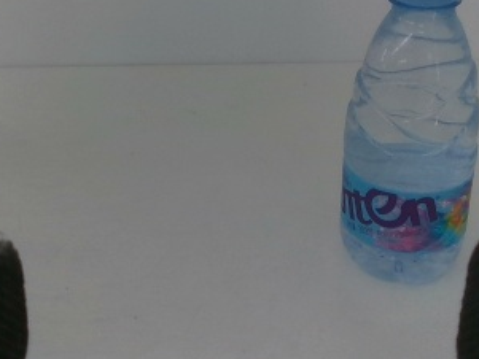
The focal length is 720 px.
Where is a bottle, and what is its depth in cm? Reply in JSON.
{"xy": [416, 108], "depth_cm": 33.2}
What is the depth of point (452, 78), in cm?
32.8
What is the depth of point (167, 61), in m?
0.649
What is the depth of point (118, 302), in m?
0.375
